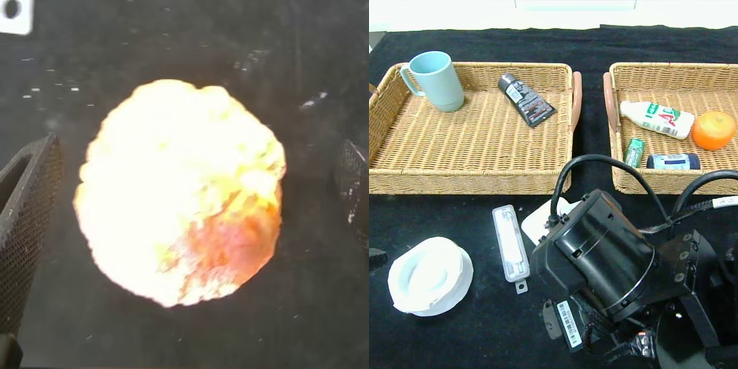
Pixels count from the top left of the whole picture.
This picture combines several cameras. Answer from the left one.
**Question:** i wonder if the bun seen at (182, 190) is wider than 3.6 centimeters
Format: JSON
**Answer:** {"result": true}

